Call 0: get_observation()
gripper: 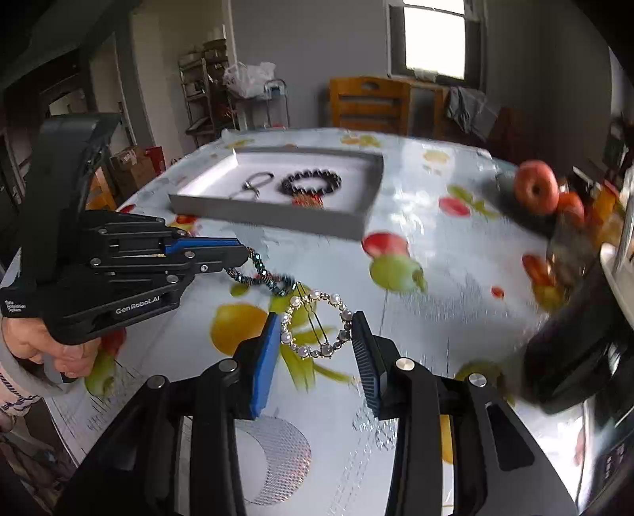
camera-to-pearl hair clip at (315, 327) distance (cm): 19.1
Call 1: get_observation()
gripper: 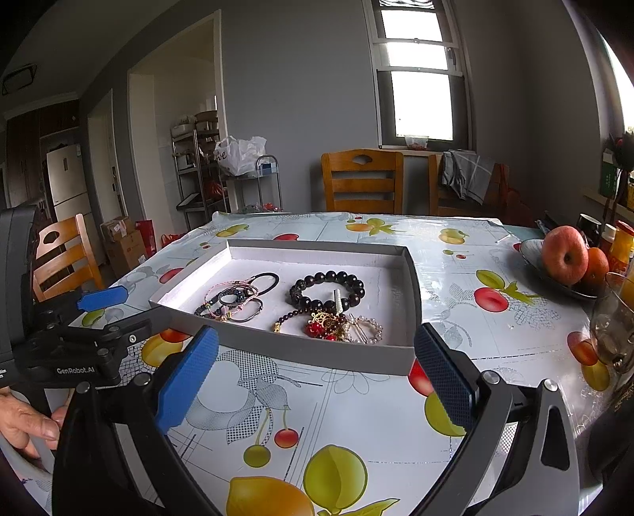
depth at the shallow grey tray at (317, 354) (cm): 19.1
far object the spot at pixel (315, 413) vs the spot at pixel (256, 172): spot at pixel (256, 172)
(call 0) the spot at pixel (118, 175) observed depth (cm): 156.3
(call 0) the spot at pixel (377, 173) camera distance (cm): 36.5
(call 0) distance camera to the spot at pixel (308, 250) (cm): 25.9
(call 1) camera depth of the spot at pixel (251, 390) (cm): 17.9
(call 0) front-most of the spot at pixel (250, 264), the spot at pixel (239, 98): spot at pixel (250, 264)
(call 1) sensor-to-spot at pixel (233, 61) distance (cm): 107.6
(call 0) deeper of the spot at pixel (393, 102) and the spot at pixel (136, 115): spot at pixel (136, 115)
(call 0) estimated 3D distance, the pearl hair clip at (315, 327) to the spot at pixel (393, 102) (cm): 127.7
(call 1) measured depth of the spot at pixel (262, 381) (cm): 18.9
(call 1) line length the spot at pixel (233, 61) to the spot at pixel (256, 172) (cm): 82.2
